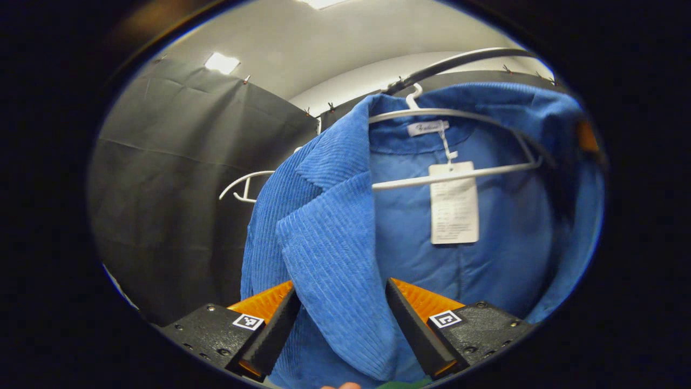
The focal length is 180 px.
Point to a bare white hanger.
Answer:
(246, 187)

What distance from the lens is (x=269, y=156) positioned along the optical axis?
779 millimetres

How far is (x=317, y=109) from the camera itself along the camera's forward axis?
48.21 inches

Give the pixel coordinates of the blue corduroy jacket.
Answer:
[324, 237]

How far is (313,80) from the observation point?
2007 millimetres

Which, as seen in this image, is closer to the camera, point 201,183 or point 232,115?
point 201,183

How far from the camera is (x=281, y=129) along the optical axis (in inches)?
34.25

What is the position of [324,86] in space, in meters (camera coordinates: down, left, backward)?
(-1.926, 0.298, -2.130)

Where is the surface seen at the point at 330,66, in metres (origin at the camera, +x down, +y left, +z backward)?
(-2.040, 0.193, -1.716)

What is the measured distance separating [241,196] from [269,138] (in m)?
0.387

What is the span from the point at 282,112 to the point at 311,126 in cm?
25.9

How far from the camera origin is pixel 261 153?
737 mm

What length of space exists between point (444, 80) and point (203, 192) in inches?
49.87

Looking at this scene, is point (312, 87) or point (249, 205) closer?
point (249, 205)

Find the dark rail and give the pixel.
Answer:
(459, 62)

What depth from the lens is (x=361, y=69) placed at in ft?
6.027

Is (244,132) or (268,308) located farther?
(244,132)

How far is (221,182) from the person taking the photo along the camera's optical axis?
554 mm

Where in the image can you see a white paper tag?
(454,202)

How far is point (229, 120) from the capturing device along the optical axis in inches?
23.46

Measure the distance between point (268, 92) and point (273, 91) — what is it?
1767 mm
